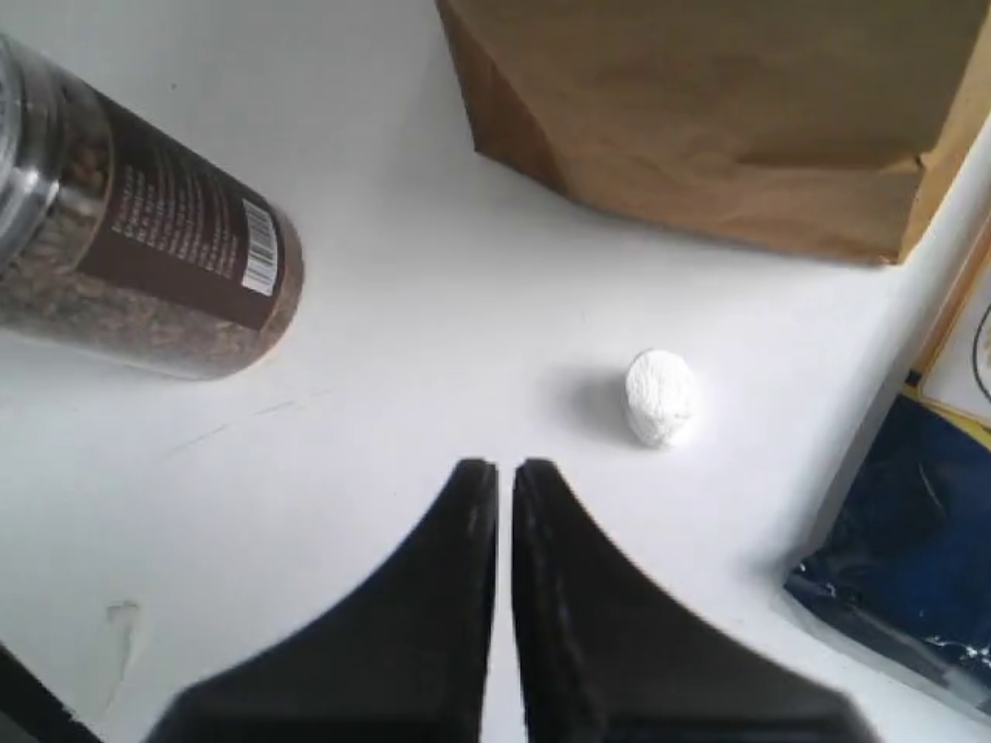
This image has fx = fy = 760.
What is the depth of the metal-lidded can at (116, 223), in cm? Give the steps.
Physical size ≈ 6.6 cm
Endpoints: (43, 338), (171, 138)
Apparent size = √((171 − 43)² + (338 − 138)²) = 237 px
Distance = focal length × physical size ÷ apparent size = 760 × 6.6 ÷ 237 = 21.2 cm
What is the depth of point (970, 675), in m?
0.182
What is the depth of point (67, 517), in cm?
28.8
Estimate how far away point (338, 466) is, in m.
0.260
